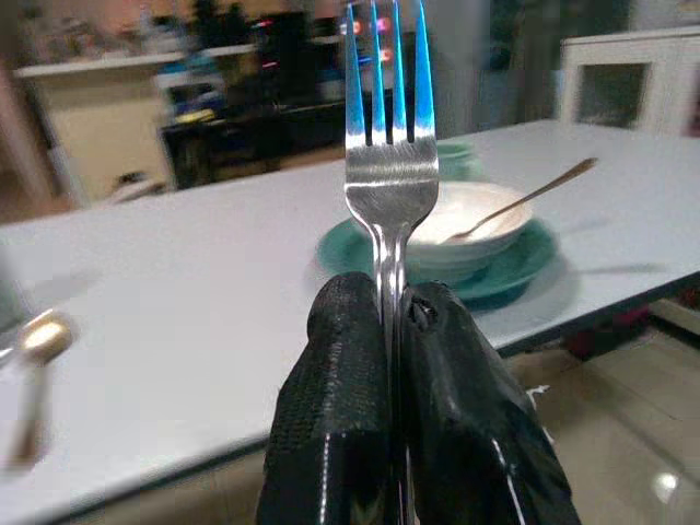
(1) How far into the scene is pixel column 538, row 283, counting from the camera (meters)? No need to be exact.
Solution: Around 0.38 m
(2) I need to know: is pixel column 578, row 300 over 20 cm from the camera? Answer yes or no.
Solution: Yes
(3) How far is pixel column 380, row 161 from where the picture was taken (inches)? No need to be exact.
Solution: Around 5 in
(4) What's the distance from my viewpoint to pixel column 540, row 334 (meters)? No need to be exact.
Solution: Around 0.33 m
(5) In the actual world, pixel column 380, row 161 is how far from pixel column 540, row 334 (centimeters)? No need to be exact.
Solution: Around 26 cm
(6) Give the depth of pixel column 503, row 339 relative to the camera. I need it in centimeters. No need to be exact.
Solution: Around 32 cm
